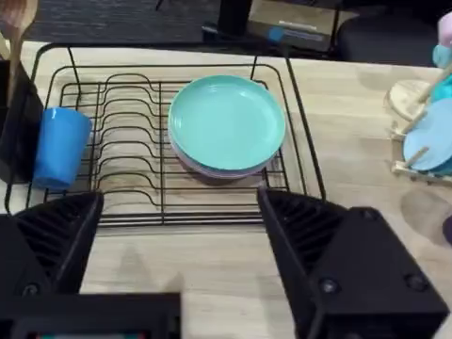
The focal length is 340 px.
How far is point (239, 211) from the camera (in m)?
0.516
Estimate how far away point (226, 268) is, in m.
0.477
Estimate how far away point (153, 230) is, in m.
0.502
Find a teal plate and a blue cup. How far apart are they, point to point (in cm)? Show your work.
Teal plate: pixel (226, 125), depth ≈ 53.3 cm
Blue cup: pixel (65, 127), depth ≈ 48.3 cm
Difference across the image ≈ 23.3 cm
Depth difference = 53.3 - 48.3 = 5.0 cm
Distance = √(difference across the image² + depth difference²) = √(23.3² + 5.0²) = 23.8 cm
